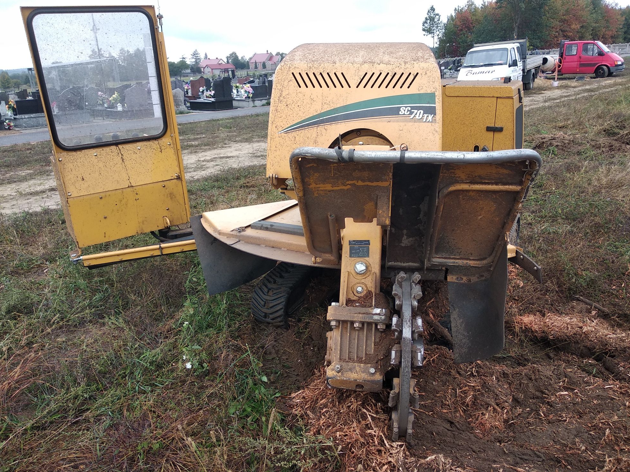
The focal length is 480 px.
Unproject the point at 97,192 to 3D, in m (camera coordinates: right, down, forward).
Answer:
(-1.88, -0.38, 4.12)

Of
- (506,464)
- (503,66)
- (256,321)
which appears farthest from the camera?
(503,66)

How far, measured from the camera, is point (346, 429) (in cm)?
254

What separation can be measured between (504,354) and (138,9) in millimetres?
4015

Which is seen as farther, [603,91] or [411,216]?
[603,91]

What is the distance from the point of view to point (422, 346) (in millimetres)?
2358

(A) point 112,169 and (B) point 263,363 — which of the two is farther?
(A) point 112,169

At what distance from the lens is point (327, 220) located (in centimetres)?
275

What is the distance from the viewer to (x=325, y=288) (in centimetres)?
418

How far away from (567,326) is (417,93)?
2.16 m

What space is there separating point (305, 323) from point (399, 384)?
5.34 ft

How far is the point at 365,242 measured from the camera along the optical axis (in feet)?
8.73

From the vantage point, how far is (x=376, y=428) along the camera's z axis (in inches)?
99.1

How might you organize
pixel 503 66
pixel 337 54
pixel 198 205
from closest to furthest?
pixel 337 54, pixel 198 205, pixel 503 66

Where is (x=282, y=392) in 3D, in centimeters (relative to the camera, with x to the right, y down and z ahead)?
(-21, 103, 313)

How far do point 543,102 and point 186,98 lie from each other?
62.9ft

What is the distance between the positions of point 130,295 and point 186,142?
1012 centimetres

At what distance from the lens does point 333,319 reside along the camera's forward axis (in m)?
2.50

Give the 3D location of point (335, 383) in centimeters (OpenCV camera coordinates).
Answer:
(11, 76, 248)

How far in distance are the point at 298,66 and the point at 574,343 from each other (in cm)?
281

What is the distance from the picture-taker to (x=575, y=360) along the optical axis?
337cm

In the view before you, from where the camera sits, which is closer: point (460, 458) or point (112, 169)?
point (460, 458)

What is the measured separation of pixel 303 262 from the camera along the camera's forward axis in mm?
3249
